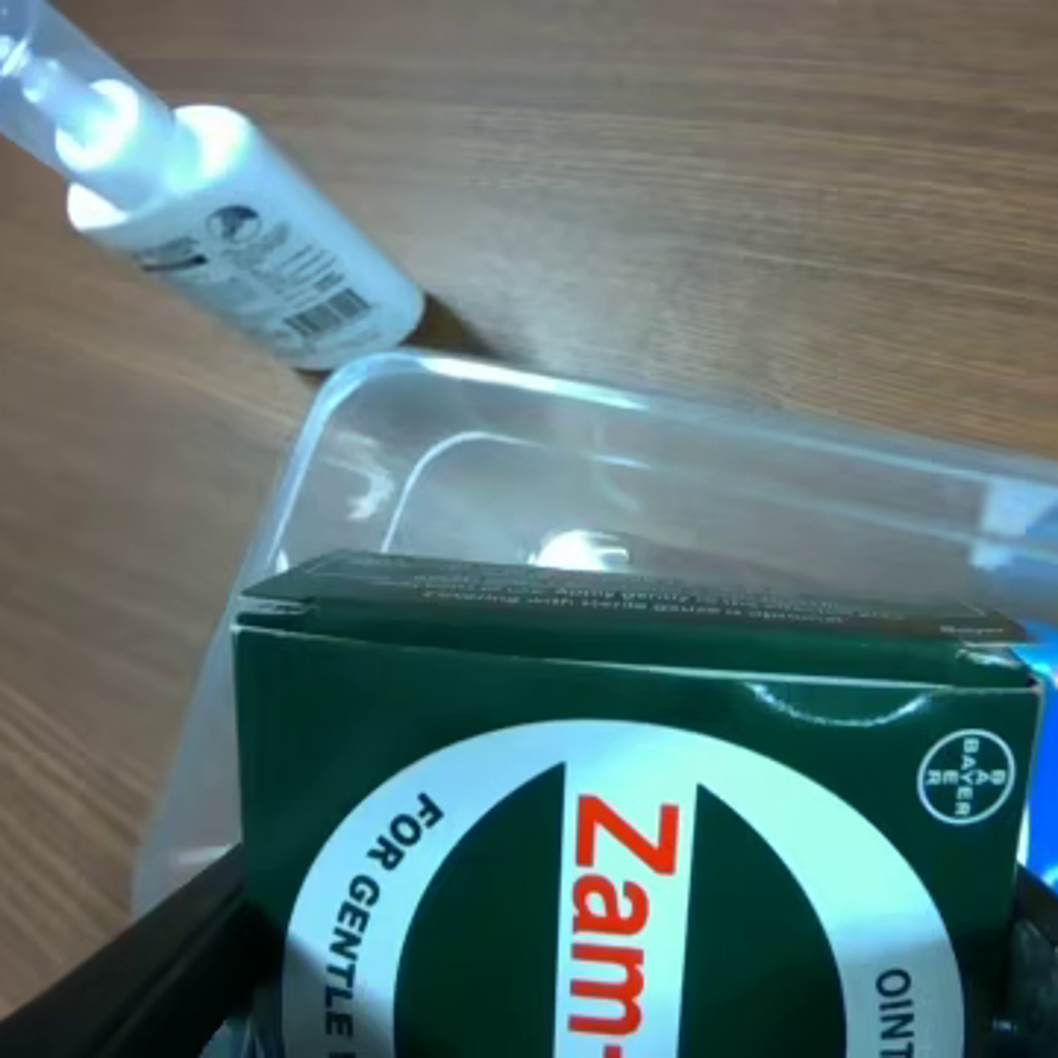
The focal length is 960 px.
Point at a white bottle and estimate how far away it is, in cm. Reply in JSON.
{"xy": [195, 201], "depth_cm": 24.7}
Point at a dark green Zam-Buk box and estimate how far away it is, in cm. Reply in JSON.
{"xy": [633, 797], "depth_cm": 7.0}
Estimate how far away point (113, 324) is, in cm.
38.2
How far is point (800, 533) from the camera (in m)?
0.266
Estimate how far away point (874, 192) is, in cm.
28.7
